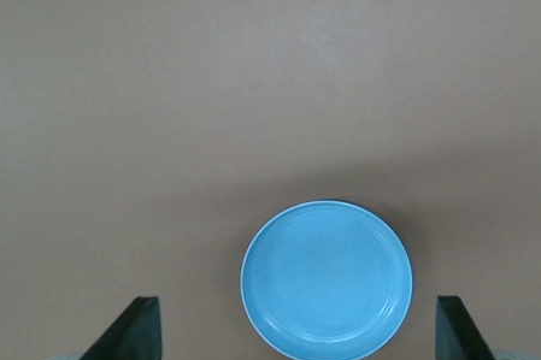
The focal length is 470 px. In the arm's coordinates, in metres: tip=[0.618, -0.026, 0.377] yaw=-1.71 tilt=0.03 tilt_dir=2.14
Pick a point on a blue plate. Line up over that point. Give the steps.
Blue plate: pixel (327, 269)
Spot straight below the gripper: (329, 147)
Error right in the picture: about -0.005 m
Error up in the picture: about -0.144 m
Picture right, in the arm's axes = (cos(yaw), sin(yaw)) = (cos(-1.71), sin(-1.71)) = (-0.139, -0.990)
Picture up, in the arm's axes = (-sin(yaw), cos(yaw)) = (0.990, -0.139)
Move = error right * picture right + error up * picture up = -0.005 * (-0.139, -0.990) + (-0.144) * (0.990, -0.139) = (-0.142, 0.025) m
Target = tip + move = (0.618, -0.026) + (-0.142, 0.025) = (0.476, -0.001) m
Distance to move = sqrt((-0.142)^2 + 0.025^2) = 0.144 m
Lined up to begin with (within 0.02 m)? 0.144 >= 0.02, so no
